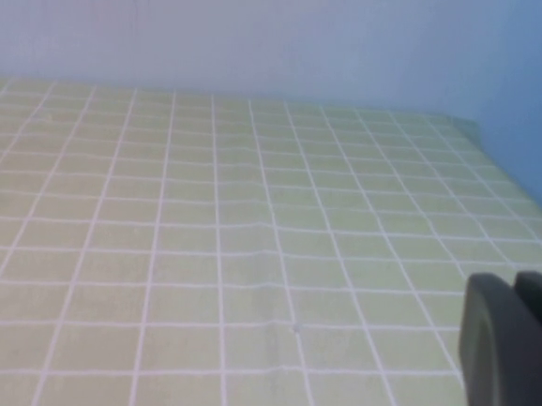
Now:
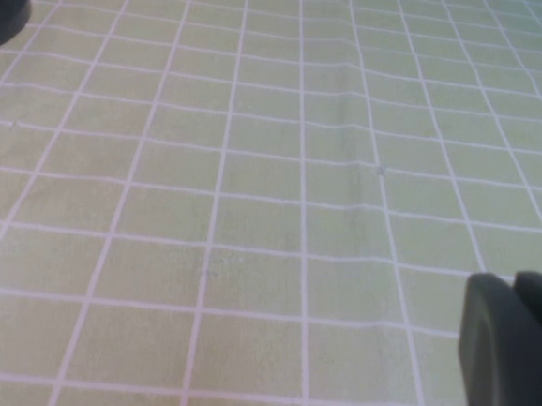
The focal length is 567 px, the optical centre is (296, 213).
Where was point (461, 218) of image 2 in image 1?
[375, 367]
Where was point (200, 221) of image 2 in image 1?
[117, 405]
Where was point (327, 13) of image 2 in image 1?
[241, 175]
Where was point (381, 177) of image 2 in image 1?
[297, 334]
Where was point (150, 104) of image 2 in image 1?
[68, 284]
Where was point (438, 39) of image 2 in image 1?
[343, 191]
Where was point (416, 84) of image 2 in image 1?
[326, 236]
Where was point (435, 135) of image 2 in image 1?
[346, 285]
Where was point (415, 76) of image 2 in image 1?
[324, 228]
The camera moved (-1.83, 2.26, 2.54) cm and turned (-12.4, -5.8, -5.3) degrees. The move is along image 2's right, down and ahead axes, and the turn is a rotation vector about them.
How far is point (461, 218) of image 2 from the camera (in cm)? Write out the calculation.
Same point in image 1: (375, 367)
Lens distortion: small
Corrected for the turn = (375, 367) rotated by (12.4, 5.8, 5.3) degrees = (422, 251)
Disparity in x = 422 - 461 = -39 px
Pixels from centre = 422 - 296 = 126 px
Depth = (focal length * move right - pixels from centre * move ahead) / disparity = (567 * (-1.83) - 126 * 2.54) / (-39) = (-1037.61 - 320.04) / (-39) = -1357.65 / (-39) = 34.8 cm
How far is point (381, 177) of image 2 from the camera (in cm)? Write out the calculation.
Same point in image 1: (297, 334)
Lens distortion: small
Corrected for the turn = (297, 334) rotated by (12.4, 5.8, 5.3) degrees = (349, 212)
Disparity in y = 212 - 177 = 35 px
Pixels from centre = 212 - 213 = -1 px
Depth = (focal length * move down - pixels from centre * move ahead) / disparity = (567 * 2.26 - (-1) * 2.54) / 35 = (1281.42 - (-2.54)) / 35 = 1283.96 / 35 = 36.7 cm
